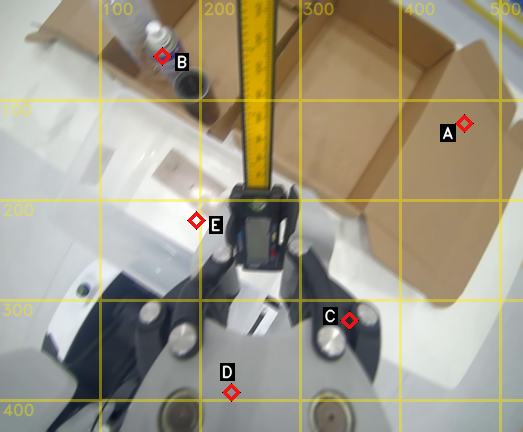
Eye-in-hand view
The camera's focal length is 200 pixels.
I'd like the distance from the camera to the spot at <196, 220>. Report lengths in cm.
It's 32.6 centimetres away.
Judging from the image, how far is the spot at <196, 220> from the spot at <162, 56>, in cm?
roughly 23.3 centimetres
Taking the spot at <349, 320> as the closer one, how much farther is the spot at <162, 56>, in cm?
It's 17.4 centimetres deeper.
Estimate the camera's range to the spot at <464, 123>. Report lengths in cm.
Depth: 28.6 centimetres.
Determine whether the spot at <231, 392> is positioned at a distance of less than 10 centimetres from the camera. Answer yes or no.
yes
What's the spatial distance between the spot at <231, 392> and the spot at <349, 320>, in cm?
About 4.5 centimetres.
